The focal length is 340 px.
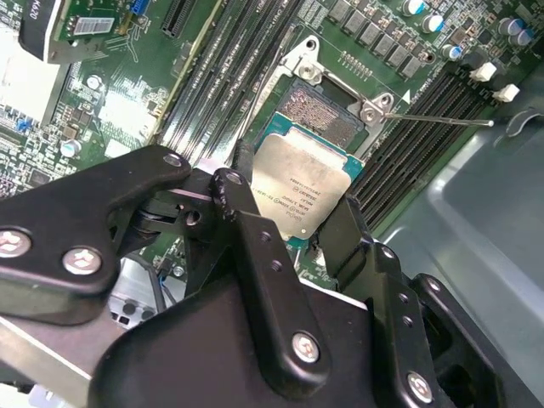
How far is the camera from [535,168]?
0.176 m

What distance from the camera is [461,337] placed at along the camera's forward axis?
0.313 ft

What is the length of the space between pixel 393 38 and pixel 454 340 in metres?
0.162

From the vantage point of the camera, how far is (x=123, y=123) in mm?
206

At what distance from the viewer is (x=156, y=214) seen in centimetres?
10.2

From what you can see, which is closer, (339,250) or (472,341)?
(472,341)

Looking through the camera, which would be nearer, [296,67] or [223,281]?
[223,281]

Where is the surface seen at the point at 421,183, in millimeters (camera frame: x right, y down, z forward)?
(105, -13, 233)

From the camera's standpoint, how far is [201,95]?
0.198 m

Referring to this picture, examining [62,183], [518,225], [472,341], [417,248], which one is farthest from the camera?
[417,248]

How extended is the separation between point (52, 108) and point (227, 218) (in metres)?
0.167

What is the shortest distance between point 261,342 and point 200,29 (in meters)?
0.175

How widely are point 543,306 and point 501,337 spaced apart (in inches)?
0.84

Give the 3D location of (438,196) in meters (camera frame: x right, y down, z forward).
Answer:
(0.114, -0.004, 0.227)

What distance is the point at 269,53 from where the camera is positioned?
190 mm

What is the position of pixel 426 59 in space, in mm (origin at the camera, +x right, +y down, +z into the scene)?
(91, -84, 196)

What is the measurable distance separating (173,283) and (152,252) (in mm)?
44

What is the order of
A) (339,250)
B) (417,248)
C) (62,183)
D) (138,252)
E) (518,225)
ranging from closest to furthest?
(62,183) < (339,250) < (518,225) < (417,248) < (138,252)

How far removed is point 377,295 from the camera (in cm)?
9.4

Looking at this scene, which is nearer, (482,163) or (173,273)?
(482,163)

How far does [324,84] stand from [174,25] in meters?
0.088

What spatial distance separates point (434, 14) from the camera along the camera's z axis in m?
0.184

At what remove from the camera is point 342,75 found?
198mm
